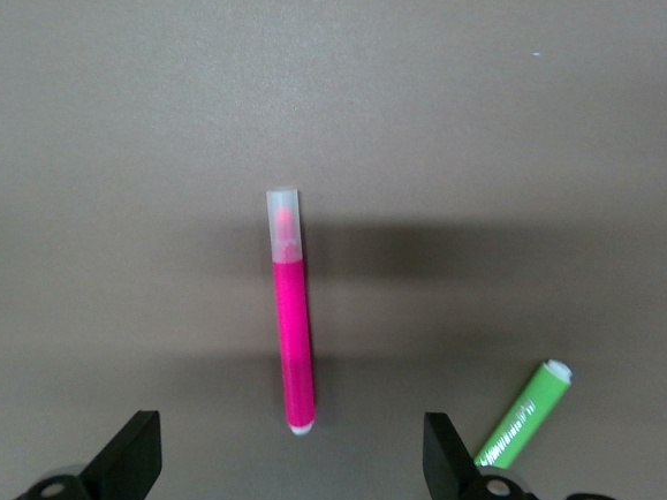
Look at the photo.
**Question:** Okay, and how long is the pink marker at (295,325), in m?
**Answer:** It's about 0.133m long.

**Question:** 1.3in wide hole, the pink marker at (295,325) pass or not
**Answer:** yes

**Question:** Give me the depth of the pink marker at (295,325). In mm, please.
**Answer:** Roughly 229mm.

